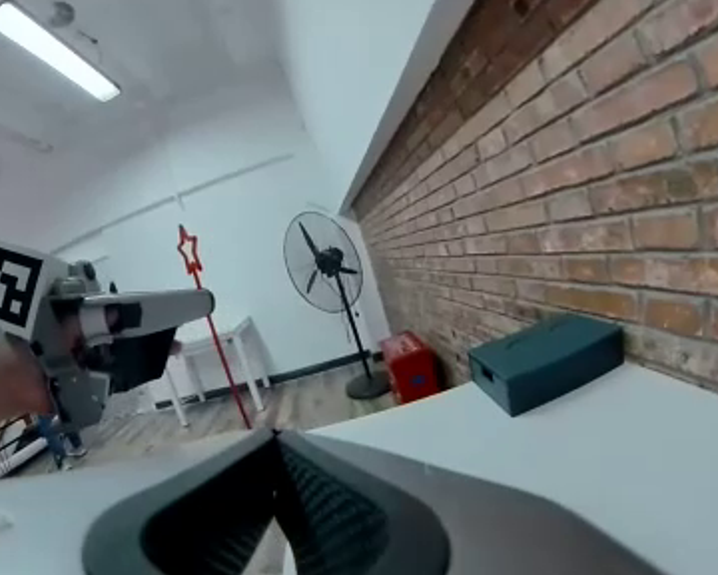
1. Tell me the distance between the camera and the spot at x=282, y=194. Report lengths in millimetres.
2659 mm
2. Tell me the distance between the camera and the spot at x=539, y=290. Report lengths in millimetres.
680 mm
3. Tell me the distance between the camera and the spot at x=112, y=222. Report lengths in millimetres.
2416 mm
